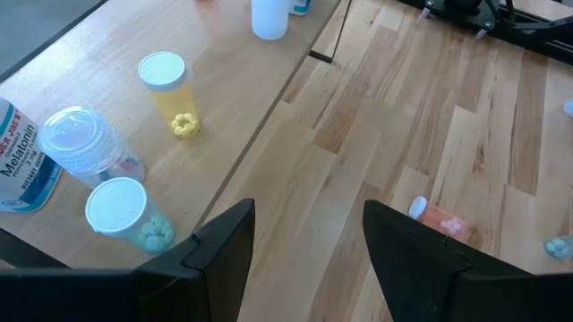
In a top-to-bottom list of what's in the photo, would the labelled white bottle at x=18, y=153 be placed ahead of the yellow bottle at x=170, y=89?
no
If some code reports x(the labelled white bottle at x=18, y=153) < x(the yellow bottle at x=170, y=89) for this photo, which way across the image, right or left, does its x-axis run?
right
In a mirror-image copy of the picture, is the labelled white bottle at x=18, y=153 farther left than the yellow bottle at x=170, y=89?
no
